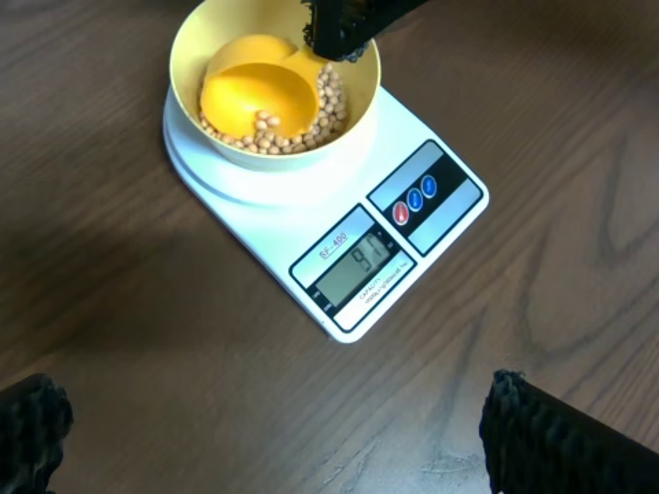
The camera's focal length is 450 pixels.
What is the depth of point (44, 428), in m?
0.088
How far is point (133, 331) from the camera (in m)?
0.283
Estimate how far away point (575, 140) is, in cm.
34.2
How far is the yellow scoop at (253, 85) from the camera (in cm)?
23.7
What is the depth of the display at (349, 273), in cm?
29.4
